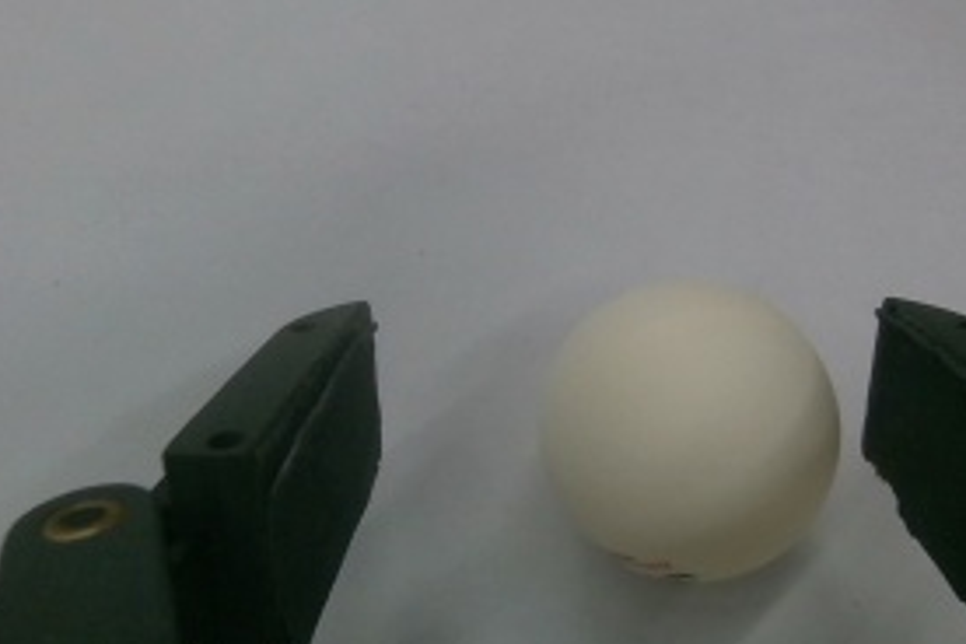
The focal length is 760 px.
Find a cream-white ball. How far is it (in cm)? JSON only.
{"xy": [691, 428], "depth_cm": 8.7}
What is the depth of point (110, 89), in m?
0.156
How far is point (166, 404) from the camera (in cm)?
11.9
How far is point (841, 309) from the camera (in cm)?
14.5
